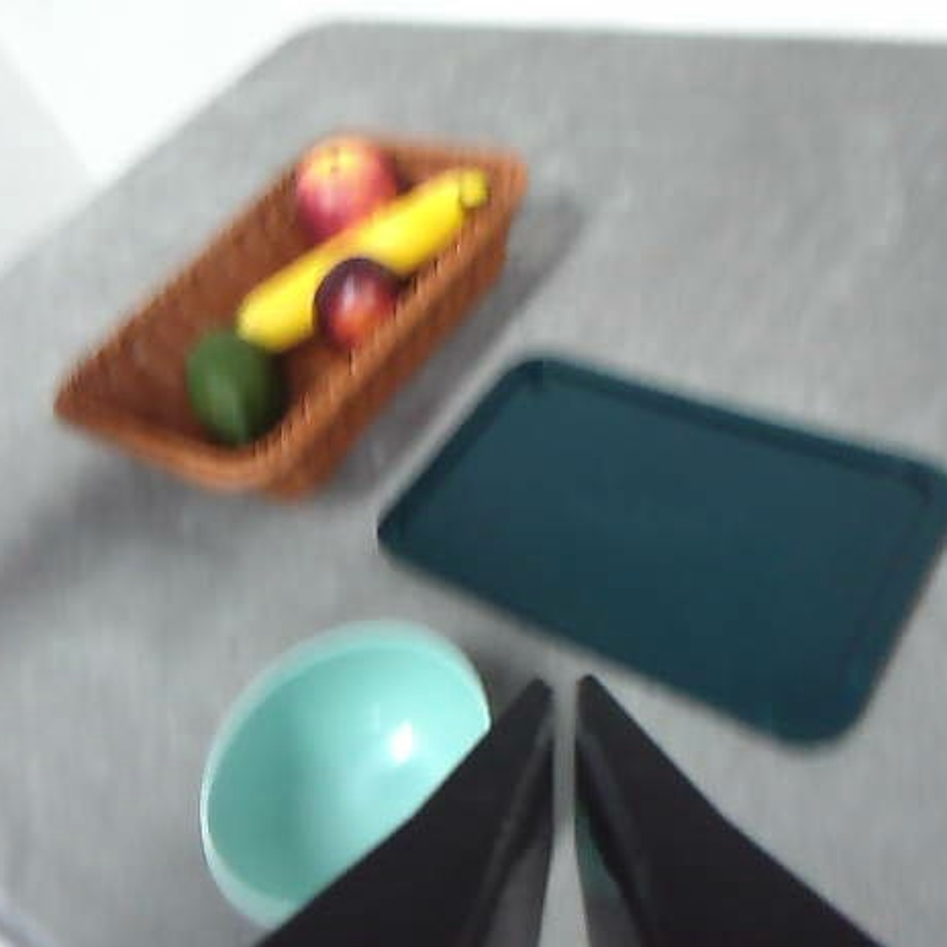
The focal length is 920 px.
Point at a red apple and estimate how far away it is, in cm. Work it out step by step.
Location: (345, 174)
Opposite edges: (298, 205), (387, 155)
Size in pixels = sqrt((387 - 298)^2 + (205 - 155)^2) = 102 px
True size: about 6.9 cm
Depth = focal length * true size / size in pixels = 920 * 6.9 / 102 = 62.2 cm
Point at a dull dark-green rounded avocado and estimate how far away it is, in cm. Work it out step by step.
Location: (231, 376)
Opposite edges: (202, 337), (265, 430)
Size in pixels = sqrt((265 - 202)^2 + (430 - 337)^2) = 112 px
True size: about 6.8 cm
Depth = focal length * true size / size in pixels = 920 * 6.8 / 112 = 55.9 cm
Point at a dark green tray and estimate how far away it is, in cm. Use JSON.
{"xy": [739, 556], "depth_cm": 44.0}
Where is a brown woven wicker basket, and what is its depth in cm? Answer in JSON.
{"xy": [123, 396], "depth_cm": 57.4}
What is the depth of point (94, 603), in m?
0.52
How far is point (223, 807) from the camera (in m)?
0.36
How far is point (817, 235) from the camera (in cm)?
57.4
